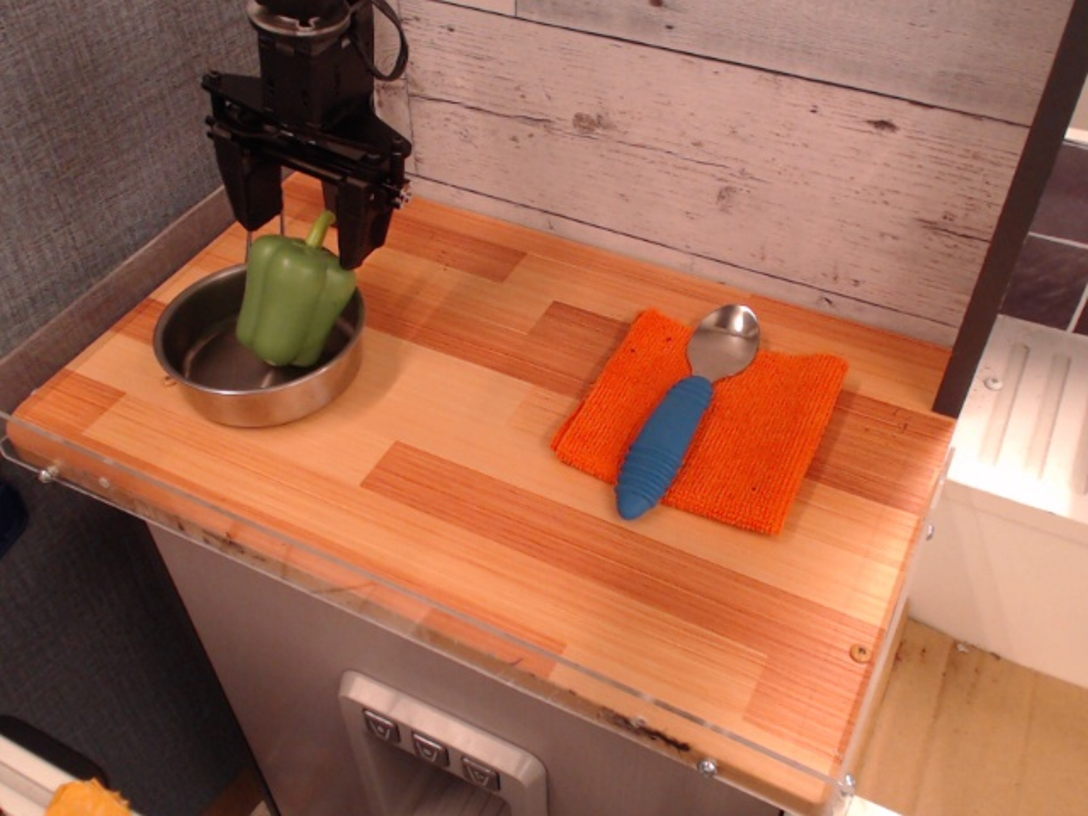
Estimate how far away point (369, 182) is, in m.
0.438
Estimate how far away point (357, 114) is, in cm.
44.7
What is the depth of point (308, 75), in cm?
41.6
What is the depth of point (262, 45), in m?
0.417
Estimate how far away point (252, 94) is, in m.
0.449
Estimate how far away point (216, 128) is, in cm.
45.4
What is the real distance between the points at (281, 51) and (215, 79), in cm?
5.6
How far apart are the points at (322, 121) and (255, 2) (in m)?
0.052
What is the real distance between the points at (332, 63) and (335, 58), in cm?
0.3
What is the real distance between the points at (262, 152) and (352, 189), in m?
0.055
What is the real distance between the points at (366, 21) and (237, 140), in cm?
7.8
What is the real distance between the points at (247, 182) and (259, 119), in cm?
2.9
